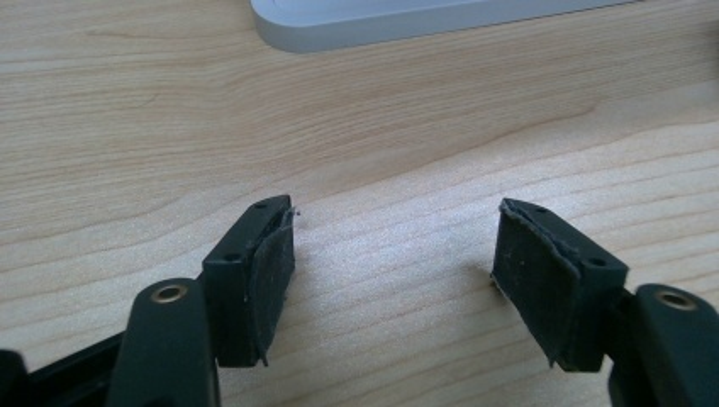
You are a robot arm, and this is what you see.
Which of the point at <333, 73> and the point at <453, 316> is at the front, depth-wise? Tell me briefly. Answer: That's the point at <453, 316>.
Which of the point at <540, 390> and the point at <139, 363> is at the front, depth-wise? Tell me briefly. Answer: That's the point at <139, 363>.
Let me know the depth of the point at <329, 114>. Tell me briefly. Answer: It's about 5.5 inches away.
The point at <450, 206> — depth? Tell me briefly. Answer: 4.8 inches from the camera.
Distance between the point at <453, 316> and the point at <450, 206> please
Tell me briefly. Answer: I get 1.4 inches.
Now find how far the point at <333, 73> is from the point at <139, 363>. Tell me briefly. Answer: They're about 5.0 inches apart.
How far from the camera would you say the point at <56, 117> is? Tell me briefly. Answer: Depth: 5.3 inches.
